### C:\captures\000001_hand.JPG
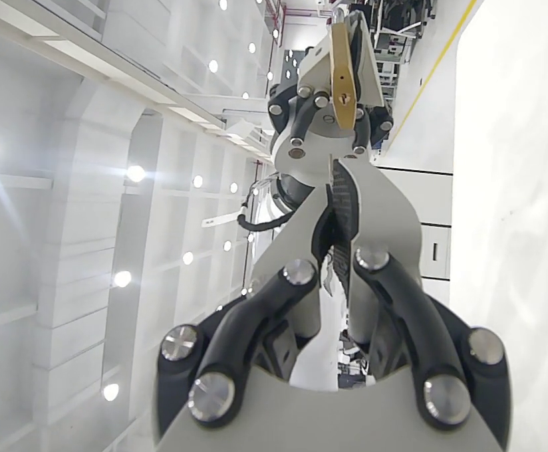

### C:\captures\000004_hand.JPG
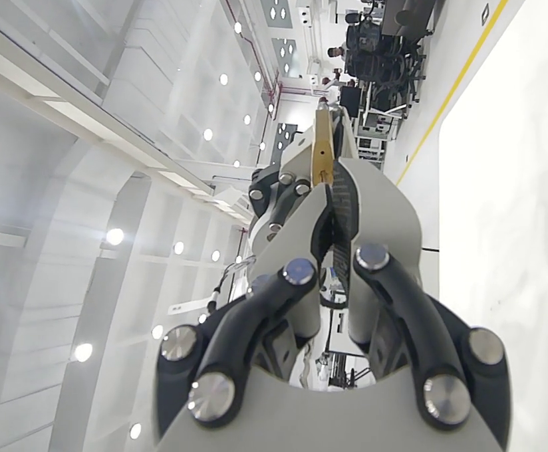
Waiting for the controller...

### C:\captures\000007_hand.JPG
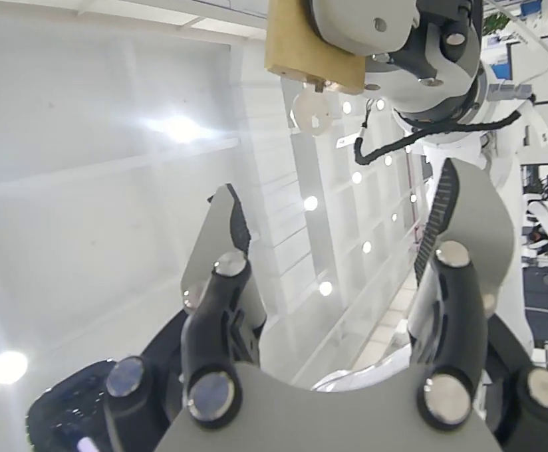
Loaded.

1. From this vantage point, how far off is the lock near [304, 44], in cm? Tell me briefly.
Roughly 11.0 centimeters.
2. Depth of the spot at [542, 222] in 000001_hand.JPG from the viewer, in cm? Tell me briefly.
Close to 28.8 centimeters.
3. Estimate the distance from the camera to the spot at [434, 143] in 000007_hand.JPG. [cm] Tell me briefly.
I'd estimate 24.7 centimeters.
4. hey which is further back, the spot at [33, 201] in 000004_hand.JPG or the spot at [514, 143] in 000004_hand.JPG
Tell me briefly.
The spot at [33, 201] in 000004_hand.JPG, it's more distant.
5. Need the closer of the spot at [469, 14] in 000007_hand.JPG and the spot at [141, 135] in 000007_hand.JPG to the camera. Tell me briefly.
The spot at [469, 14] in 000007_hand.JPG sits closer.
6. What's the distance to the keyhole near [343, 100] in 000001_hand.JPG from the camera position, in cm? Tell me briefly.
Somewhere near 15.8 centimeters.
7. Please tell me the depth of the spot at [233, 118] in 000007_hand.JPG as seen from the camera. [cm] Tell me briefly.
368.1 centimeters, roughly.
